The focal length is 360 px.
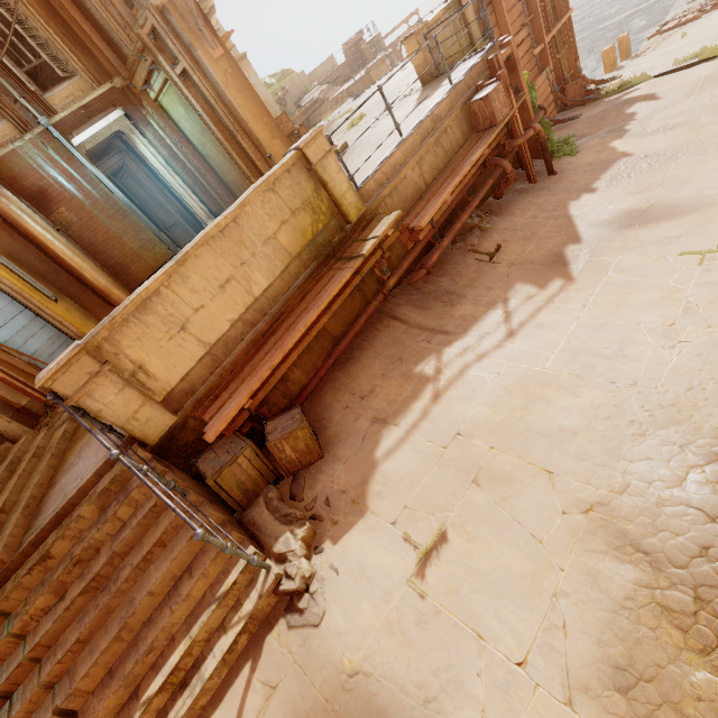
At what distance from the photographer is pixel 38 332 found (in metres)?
9.05

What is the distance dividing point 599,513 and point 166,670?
435 centimetres

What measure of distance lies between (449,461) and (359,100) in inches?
794

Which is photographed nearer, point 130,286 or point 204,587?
point 204,587

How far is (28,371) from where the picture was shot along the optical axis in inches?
311

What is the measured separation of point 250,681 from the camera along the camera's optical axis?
131 inches

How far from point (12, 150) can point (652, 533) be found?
1396cm

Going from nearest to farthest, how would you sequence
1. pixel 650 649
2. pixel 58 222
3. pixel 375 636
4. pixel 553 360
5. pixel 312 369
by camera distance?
pixel 650 649
pixel 375 636
pixel 553 360
pixel 312 369
pixel 58 222

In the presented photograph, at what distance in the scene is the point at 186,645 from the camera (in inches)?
139

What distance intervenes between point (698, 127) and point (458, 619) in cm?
1123

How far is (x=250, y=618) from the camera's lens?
3594 millimetres

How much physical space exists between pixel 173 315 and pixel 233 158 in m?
7.26

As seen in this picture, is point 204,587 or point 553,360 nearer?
point 204,587

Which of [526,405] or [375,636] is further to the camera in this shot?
[526,405]

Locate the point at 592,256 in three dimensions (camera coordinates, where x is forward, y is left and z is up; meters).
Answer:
(6.23, -4.06, 1.78)

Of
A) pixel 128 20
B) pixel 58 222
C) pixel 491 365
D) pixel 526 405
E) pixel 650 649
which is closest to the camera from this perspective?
pixel 650 649

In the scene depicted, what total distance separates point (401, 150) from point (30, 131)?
9286 millimetres

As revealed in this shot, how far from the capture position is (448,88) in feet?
25.7

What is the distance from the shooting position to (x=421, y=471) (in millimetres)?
4277

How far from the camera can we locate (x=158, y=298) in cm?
475

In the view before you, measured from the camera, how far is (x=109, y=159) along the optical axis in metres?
12.0

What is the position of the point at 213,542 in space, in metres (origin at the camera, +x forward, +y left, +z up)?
(3.37, 1.37, -1.72)

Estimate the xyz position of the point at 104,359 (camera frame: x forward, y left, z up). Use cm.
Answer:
(447, 316, -1)
